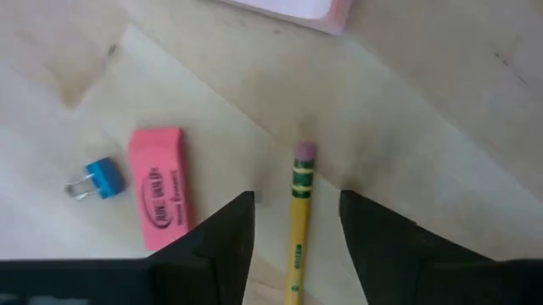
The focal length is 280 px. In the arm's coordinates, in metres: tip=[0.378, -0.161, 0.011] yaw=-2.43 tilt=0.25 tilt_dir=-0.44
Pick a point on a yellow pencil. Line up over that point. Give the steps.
Yellow pencil: pixel (299, 229)
Going straight down, the gripper lands at: (299, 203)
Gap right in the picture ≈ 0.000 m
Gap up in the picture ≈ -0.009 m
Picture right, in the arm's axes = (cos(yaw), sin(yaw)) = (cos(-2.43), sin(-2.43)) = (-0.757, -0.653)
Picture up, in the arm's axes = (-sin(yaw), cos(yaw)) = (0.653, -0.757)
Move = gap right × picture right + gap up × picture up = 0.000 × (-0.757, -0.653) + (-0.009) × (0.653, -0.757) = (-0.006, 0.007) m
Target = tip + move = (0.378, -0.161) + (-0.006, 0.007) = (0.372, -0.154) m
Length of the move = √((-0.006)² + 0.007²) = 0.009 m
Lined up already (within 0.02 m)? 0.009 < 0.02, so yes
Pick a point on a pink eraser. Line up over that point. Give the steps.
Pink eraser: pixel (157, 197)
Going straight down, the gripper lands at: (299, 203)
Gap right in the picture ≈ -0.055 m
Gap up in the picture ≈ 0.004 m
Picture right, in the arm's axes = (cos(yaw), sin(yaw)) = (cos(-2.43), sin(-2.43)) = (-0.757, -0.653)
Picture up, in the arm's axes = (-sin(yaw), cos(yaw)) = (0.653, -0.757)
Move = gap right × picture right + gap up × picture up = -0.055 × (-0.757, -0.653) + 0.004 × (0.653, -0.757) = (0.044, 0.033) m
Target = tip + move = (0.378, -0.161) + (0.044, 0.033) = (0.422, -0.128) m
Length of the move = √(0.044² + 0.033²) = 0.055 m
Lined up already (within 0.02 m)? 0.055 ≥ 0.02, so no
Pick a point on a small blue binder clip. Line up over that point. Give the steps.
Small blue binder clip: pixel (92, 180)
Going straight down, the gripper lands at: (299, 203)
Gap right in the picture ≈ -0.083 m
Gap up in the picture ≈ 0.009 m
Picture right, in the arm's axes = (cos(yaw), sin(yaw)) = (cos(-2.43), sin(-2.43)) = (-0.757, -0.653)
Picture up, in the arm's axes = (-sin(yaw), cos(yaw)) = (0.653, -0.757)
Move = gap right × picture right + gap up × picture up = -0.083 × (-0.757, -0.653) + 0.009 × (0.653, -0.757) = (0.069, 0.047) m
Target = tip + move = (0.378, -0.161) + (0.069, 0.047) = (0.447, -0.114) m
Length of the move = √(0.069² + 0.047²) = 0.083 m
Lined up already (within 0.02 m)? 0.083 ≥ 0.02, so no
